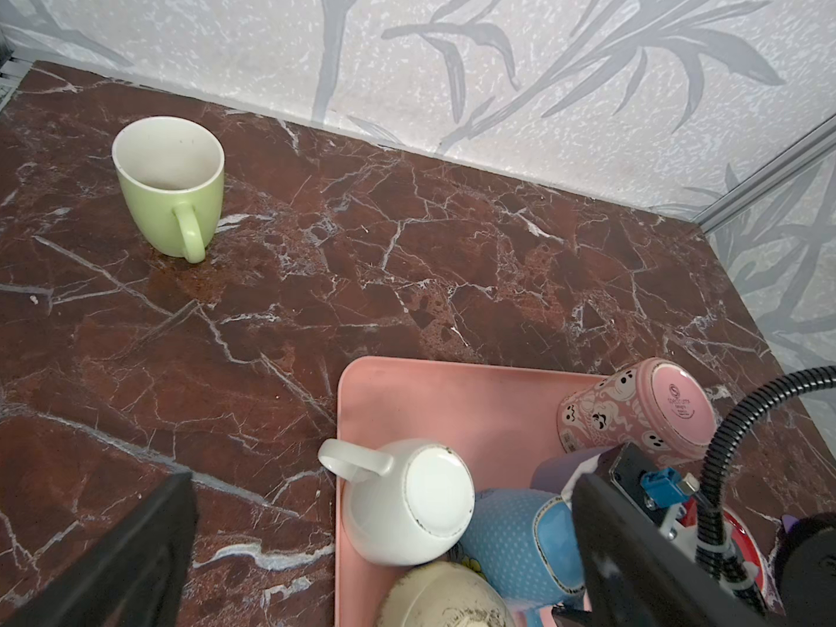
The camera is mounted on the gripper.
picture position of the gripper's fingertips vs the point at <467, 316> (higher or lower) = lower
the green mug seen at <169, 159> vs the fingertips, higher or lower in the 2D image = higher
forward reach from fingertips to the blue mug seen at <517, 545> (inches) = 4.1
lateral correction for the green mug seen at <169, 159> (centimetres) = left: 20.4
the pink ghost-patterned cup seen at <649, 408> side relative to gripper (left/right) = right
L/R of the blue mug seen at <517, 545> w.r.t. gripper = right
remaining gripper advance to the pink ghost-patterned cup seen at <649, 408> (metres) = 0.195
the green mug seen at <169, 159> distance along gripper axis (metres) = 0.312
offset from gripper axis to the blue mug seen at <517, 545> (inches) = right: 3.6, down: 7.7
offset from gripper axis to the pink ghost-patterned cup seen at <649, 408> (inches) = right: 9.0, down: 6.5
